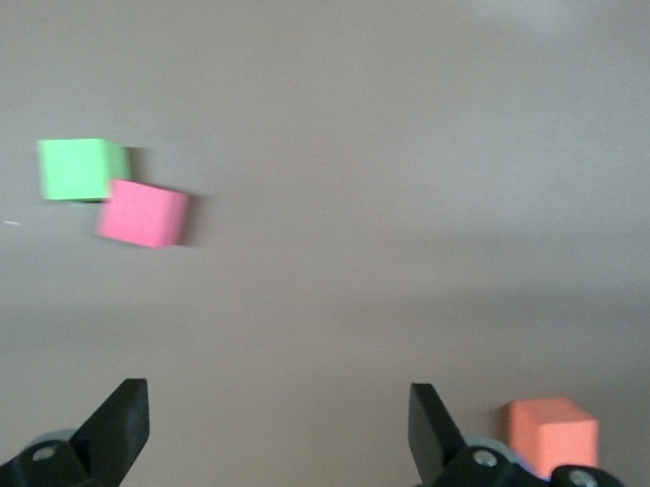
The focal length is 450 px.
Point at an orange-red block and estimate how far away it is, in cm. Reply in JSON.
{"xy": [553, 434], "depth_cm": 47.2}
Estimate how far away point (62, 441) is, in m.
0.11
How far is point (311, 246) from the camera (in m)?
0.51
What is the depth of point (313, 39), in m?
0.49
